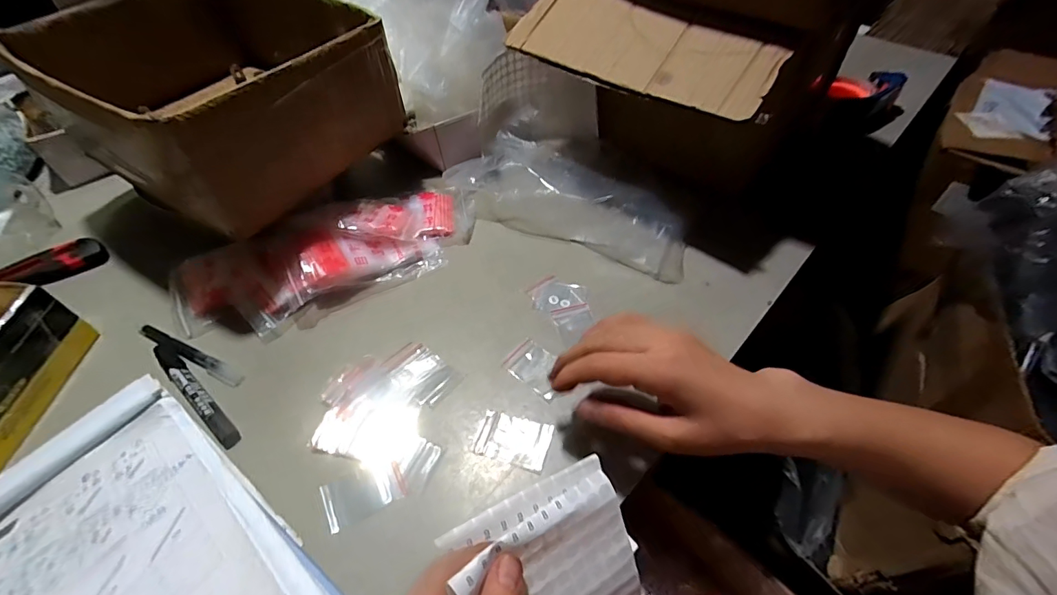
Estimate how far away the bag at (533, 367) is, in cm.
41.7
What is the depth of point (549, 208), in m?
0.508
